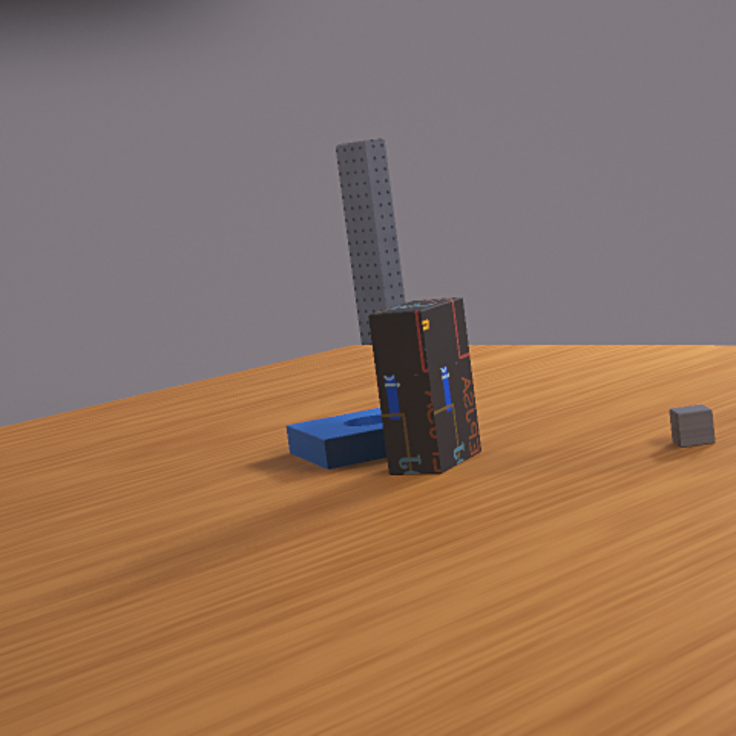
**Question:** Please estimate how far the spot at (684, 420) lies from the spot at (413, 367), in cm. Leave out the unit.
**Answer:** 16

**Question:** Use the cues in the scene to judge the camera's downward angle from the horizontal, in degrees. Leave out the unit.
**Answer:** 8

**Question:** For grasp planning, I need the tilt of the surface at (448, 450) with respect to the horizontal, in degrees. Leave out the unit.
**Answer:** 90

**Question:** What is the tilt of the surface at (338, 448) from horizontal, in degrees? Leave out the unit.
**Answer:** 90

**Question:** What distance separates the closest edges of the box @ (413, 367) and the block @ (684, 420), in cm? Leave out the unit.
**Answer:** 12

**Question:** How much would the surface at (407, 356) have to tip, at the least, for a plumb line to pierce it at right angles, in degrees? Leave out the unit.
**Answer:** 90

